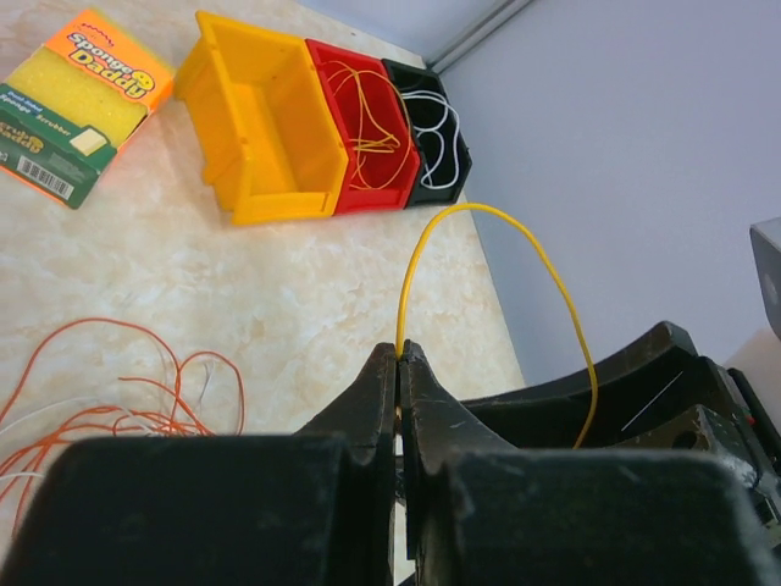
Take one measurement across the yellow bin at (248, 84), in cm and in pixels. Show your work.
True size ~ 13.0 cm
Edge pixels: (198, 136), (321, 93)
Size in the image = sqrt((321 - 198)**2 + (136 - 93)**2) = 130 px
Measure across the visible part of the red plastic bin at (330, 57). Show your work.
True size ~ 18.1 cm
Edge pixels: (355, 53), (381, 209)
Size in the image = sqrt((381 - 355)**2 + (209 - 53)**2) = 158 px
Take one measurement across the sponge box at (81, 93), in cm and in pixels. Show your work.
True size ~ 13.5 cm
Edge pixels: (16, 174), (129, 35)
Size in the image = sqrt((129 - 16)**2 + (174 - 35)**2) = 179 px
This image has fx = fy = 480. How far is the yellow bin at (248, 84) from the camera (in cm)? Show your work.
Depth = focal length * true size / size in the image = 480 * 13.0 / 130 = 48.0 cm
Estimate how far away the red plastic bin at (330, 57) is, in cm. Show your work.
Depth = focal length * true size / size in the image = 480 * 18.1 / 158 = 55.0 cm
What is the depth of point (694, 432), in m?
0.134
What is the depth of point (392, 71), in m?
0.590
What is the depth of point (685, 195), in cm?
63.7
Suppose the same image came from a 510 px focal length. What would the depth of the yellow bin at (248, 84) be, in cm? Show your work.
Depth = focal length * true size / size in the image = 510 * 13.0 / 130 = 51.0 cm
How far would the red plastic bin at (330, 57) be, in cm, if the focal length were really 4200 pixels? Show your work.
Depth = focal length * true size / size in the image = 4200 * 18.1 / 158 = 481.1 cm
